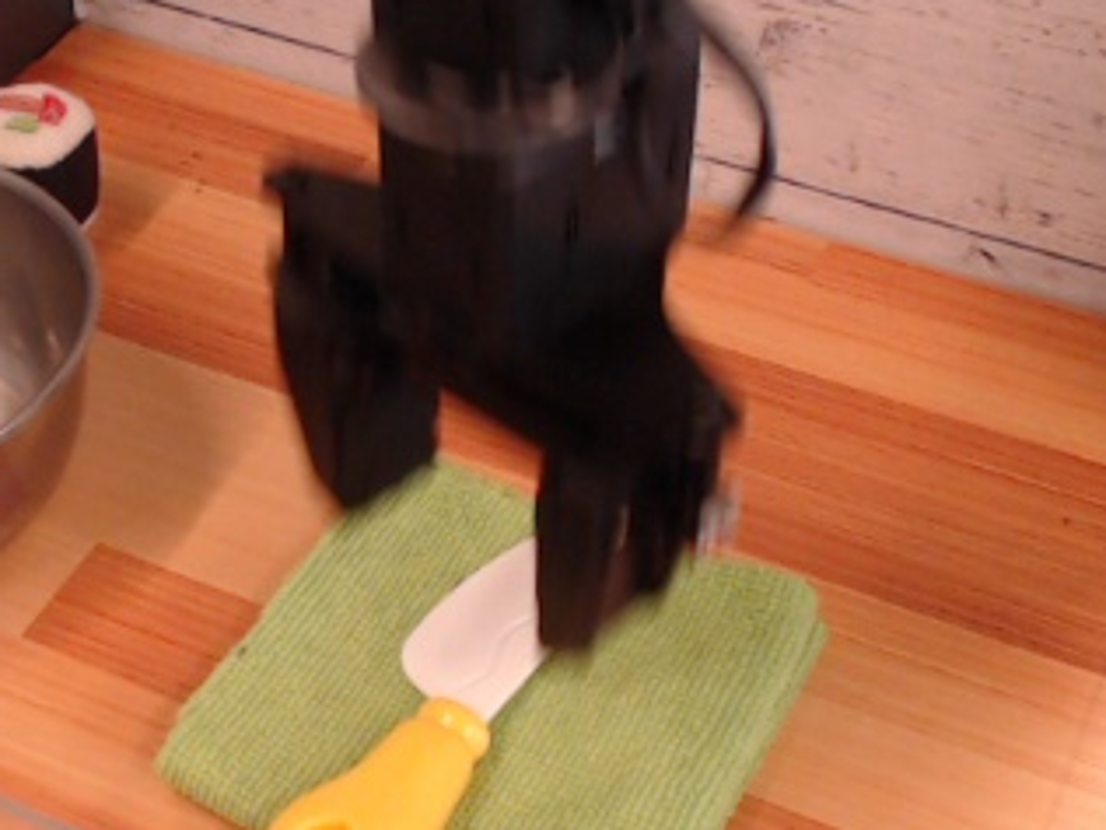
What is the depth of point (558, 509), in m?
0.35
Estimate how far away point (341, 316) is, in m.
0.37
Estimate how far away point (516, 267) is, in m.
0.33
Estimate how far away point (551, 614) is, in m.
0.37
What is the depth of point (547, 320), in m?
0.34
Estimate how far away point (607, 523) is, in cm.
34.1
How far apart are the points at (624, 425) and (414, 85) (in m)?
0.07
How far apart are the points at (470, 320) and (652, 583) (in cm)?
6.8
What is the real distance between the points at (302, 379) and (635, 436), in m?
0.07
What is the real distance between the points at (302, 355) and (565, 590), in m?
0.07
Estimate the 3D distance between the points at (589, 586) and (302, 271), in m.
0.08
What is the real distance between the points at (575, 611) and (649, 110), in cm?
8.5
